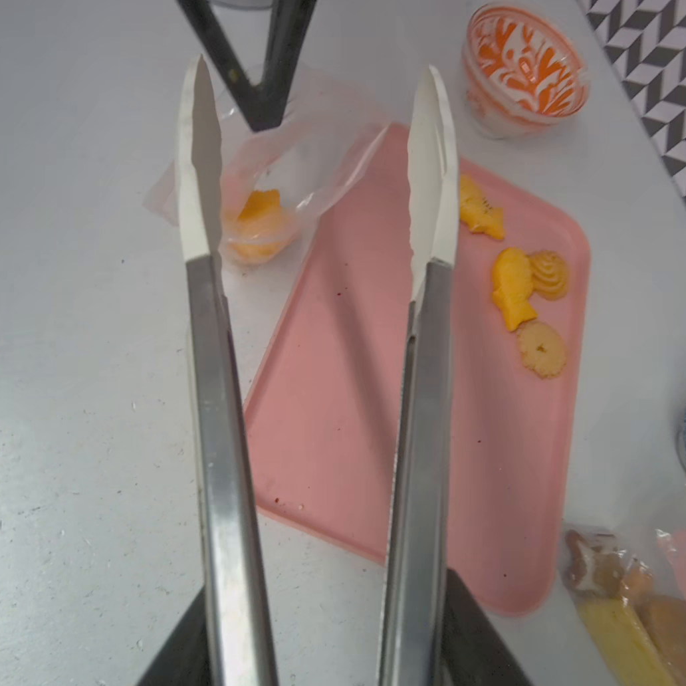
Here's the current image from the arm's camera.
Input: Is the orange fish cookie at (x=510, y=272) on the gripper's right or left side?
Output: right
Input: What is the projected distance from the fingertips to the orange fish cookie at (x=510, y=272) along the approach direction?
Output: roughly 28.2cm
Input: What is the Euclidean distance from the gripper fingertips to the pink tray at (x=324, y=394)?
Output: roughly 20.4cm
